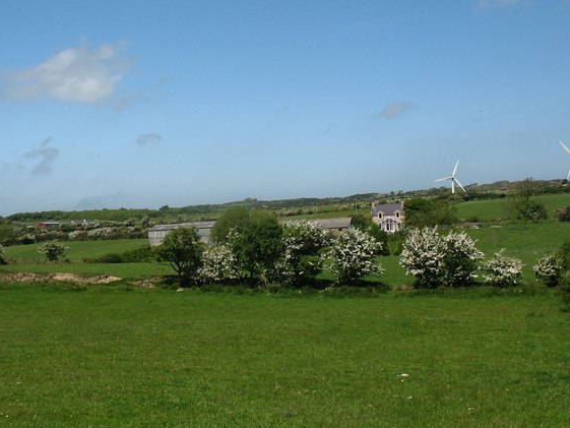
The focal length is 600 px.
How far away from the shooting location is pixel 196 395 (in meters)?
14.8

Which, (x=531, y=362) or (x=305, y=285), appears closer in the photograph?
(x=531, y=362)

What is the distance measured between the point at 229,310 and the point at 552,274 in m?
26.9

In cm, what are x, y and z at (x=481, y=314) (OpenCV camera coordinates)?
(1177, 605, 3645)

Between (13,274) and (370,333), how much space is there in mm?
47233

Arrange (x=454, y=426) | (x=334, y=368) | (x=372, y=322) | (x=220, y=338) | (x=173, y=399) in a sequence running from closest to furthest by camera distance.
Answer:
(x=454, y=426) < (x=173, y=399) < (x=334, y=368) < (x=220, y=338) < (x=372, y=322)

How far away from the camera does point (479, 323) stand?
97.5 feet

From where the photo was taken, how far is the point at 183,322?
3308 cm

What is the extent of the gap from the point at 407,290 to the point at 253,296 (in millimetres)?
13251

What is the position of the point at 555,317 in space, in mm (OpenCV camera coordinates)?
(14227, 5463, 32032)

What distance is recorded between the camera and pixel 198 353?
2219 centimetres

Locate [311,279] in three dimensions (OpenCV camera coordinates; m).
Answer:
(2.57, 6.34, 58.78)

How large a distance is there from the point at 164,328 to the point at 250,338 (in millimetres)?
6291

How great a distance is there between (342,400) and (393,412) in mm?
1667

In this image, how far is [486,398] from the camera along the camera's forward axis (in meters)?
14.1

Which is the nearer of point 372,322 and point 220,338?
point 220,338

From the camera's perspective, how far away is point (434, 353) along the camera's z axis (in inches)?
840

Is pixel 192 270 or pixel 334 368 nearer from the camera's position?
pixel 334 368

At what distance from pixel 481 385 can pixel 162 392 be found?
8166mm

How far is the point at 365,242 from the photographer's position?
183 ft

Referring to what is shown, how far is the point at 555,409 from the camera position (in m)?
12.7

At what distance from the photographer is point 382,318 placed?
109 feet

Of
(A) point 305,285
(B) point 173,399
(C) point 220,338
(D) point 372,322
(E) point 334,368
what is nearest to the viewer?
(B) point 173,399
